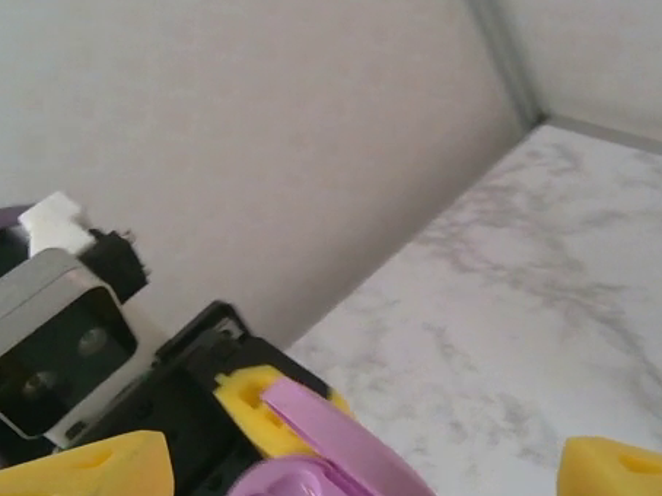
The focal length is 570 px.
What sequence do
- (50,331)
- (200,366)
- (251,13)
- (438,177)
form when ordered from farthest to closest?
(438,177), (251,13), (200,366), (50,331)

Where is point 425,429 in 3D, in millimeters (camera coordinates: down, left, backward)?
(179, -93, -560)

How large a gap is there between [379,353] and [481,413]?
15.8cm

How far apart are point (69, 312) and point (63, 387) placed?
1.08 inches

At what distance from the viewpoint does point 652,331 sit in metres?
0.49

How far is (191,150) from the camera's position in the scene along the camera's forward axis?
2.235ft

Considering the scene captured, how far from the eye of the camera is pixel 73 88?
607 millimetres

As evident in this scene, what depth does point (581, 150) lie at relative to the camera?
0.71 metres

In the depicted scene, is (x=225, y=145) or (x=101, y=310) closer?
(x=101, y=310)

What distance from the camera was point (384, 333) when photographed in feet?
2.25

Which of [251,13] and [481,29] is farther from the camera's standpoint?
[481,29]

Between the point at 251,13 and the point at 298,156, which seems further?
the point at 298,156

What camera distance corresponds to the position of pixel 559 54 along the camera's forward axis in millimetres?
716

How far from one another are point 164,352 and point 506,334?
439 mm

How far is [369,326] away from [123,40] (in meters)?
0.43

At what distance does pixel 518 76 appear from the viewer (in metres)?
0.80

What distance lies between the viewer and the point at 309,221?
2.566ft

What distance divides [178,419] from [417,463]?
1.247ft

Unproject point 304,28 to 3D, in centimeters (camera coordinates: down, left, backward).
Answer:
(-26.3, 3.2, -68.0)

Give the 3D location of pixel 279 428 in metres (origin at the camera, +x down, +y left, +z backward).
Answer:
(0.058, 0.016, -0.185)

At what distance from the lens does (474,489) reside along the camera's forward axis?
0.49m

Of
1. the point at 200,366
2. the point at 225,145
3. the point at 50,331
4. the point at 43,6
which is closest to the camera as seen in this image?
the point at 50,331

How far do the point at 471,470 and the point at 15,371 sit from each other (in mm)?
437
